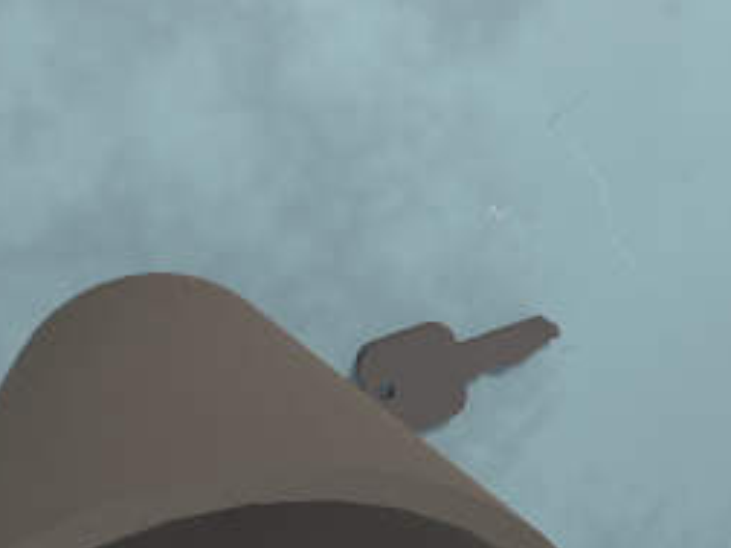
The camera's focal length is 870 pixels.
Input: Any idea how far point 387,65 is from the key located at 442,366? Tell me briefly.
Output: That's roughly 0.063 metres.
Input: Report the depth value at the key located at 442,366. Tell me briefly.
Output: About 0.184 metres from the camera.
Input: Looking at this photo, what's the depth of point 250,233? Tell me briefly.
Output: Approximately 0.167 metres.
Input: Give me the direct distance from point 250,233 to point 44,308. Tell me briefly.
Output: Best guess: 0.040 metres.
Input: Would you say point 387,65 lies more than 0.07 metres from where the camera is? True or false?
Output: True.
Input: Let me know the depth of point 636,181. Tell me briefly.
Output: Maybe 0.190 metres.
